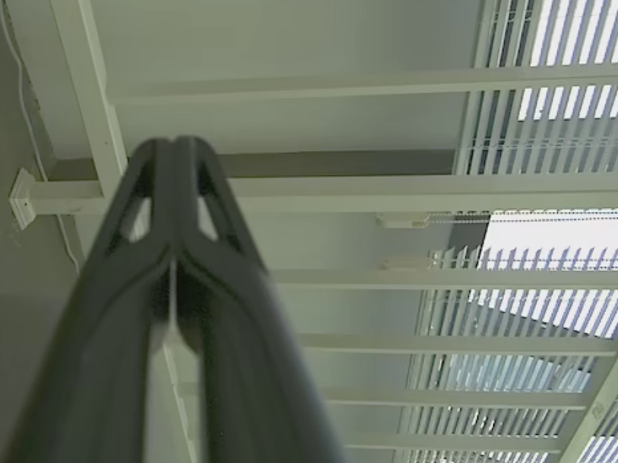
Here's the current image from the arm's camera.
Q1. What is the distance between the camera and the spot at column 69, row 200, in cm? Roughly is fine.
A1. Looks like 97 centimeters.

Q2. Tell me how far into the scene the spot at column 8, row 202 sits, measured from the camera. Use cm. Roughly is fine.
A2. Looks like 93 centimeters.

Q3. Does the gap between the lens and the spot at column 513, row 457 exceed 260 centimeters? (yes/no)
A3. No

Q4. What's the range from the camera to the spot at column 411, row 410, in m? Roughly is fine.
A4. Around 1.57 meters.

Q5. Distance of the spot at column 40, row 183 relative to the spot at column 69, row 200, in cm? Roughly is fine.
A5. It comes to 6 centimeters.

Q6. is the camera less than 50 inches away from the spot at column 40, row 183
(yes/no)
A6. Yes

